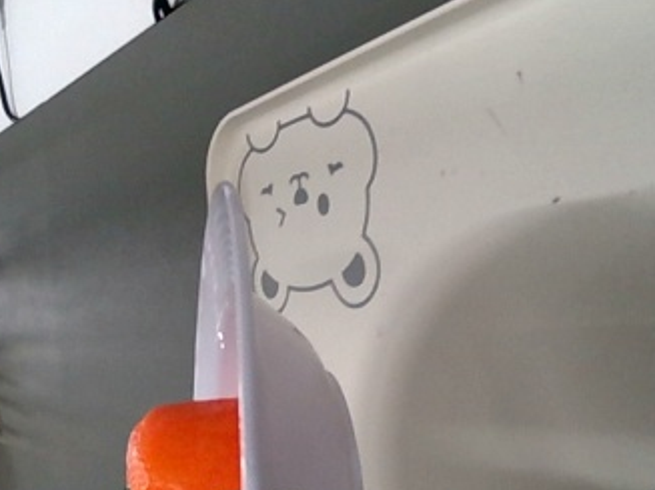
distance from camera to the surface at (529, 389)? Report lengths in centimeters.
roughly 28.9 cm
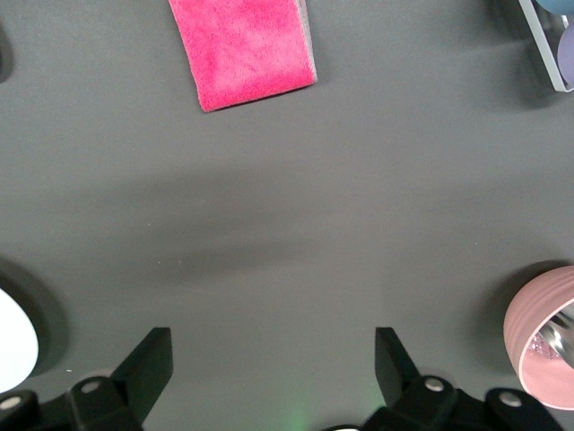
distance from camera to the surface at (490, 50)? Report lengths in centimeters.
roughly 35.3 cm
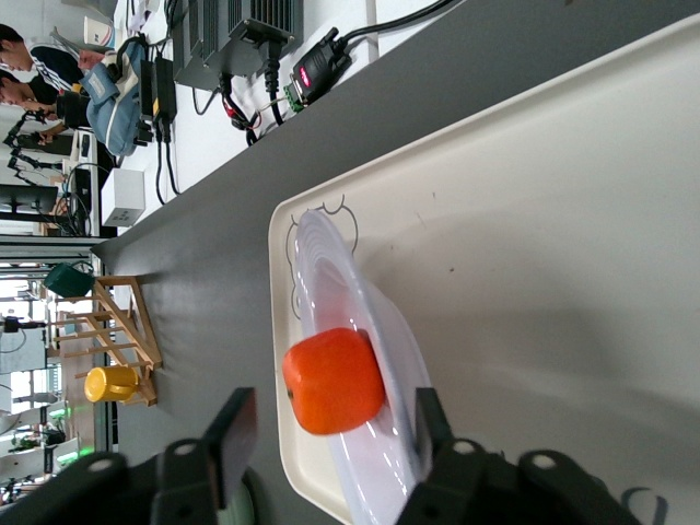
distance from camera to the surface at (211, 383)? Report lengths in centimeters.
roughly 59.3 cm
